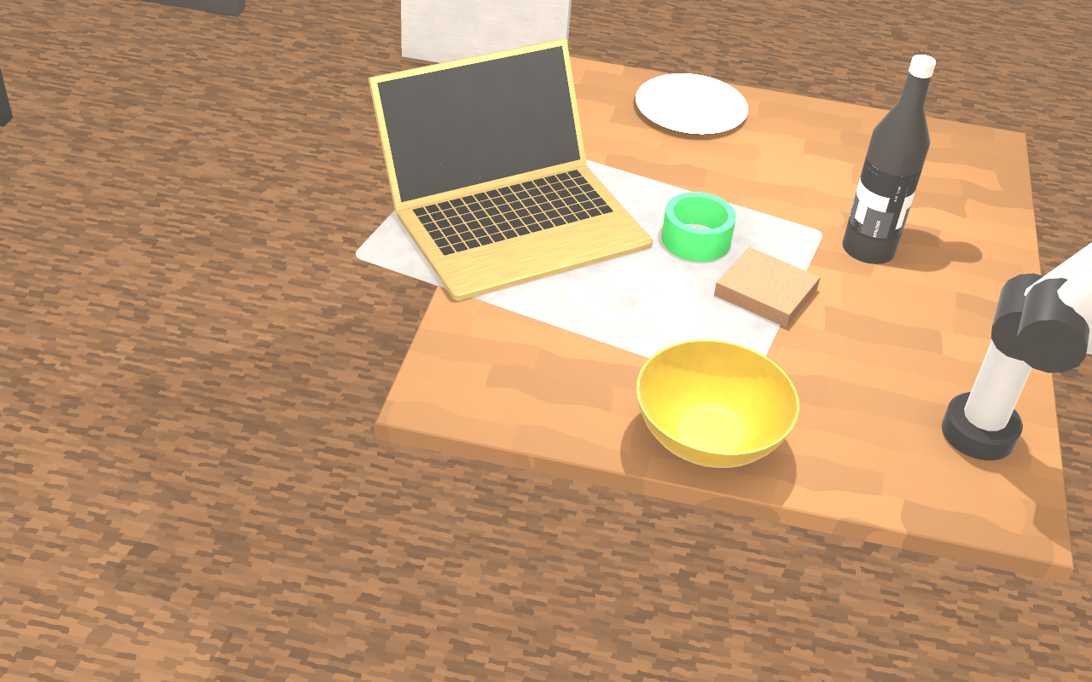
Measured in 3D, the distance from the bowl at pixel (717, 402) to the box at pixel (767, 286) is 0.22 meters.
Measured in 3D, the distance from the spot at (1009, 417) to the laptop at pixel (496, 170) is 0.78 meters.
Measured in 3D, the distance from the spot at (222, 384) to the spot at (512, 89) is 0.94 meters.
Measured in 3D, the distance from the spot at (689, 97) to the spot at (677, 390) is 0.71 meters.
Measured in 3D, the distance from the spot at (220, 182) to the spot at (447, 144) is 1.27 meters.
